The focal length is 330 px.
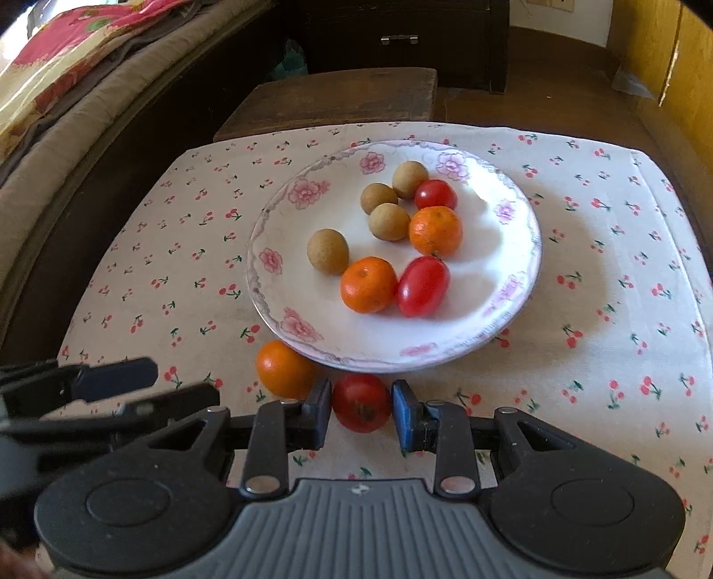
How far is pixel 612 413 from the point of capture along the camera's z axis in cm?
14.4

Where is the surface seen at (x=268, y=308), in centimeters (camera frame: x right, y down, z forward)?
(-5.2, 0.0, 18.4)

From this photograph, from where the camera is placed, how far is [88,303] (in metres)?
0.256

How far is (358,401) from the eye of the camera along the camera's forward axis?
130 mm

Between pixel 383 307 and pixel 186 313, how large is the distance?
0.153 meters

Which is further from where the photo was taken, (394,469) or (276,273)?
(276,273)

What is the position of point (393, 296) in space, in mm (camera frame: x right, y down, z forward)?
(19, -7, 185)

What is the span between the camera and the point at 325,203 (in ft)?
0.800

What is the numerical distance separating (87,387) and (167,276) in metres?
0.150

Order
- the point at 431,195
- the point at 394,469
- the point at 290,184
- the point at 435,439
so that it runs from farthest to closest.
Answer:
1. the point at 290,184
2. the point at 431,195
3. the point at 394,469
4. the point at 435,439

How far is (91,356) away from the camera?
227mm

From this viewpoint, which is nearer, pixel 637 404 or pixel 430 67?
pixel 637 404

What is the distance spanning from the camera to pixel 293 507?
50 millimetres

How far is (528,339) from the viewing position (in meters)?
0.177

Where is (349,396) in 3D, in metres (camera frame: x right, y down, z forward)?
(-0.004, 0.035, 0.131)

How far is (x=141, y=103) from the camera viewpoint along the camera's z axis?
331 mm

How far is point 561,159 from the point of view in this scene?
239 mm

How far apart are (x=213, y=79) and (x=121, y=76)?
8.21 inches

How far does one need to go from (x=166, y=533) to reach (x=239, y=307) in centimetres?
19.8

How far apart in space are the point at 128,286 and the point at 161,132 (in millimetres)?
273

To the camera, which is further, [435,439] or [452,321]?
[452,321]

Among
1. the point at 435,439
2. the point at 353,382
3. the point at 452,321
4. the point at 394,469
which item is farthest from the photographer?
the point at 452,321

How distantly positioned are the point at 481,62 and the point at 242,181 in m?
0.744
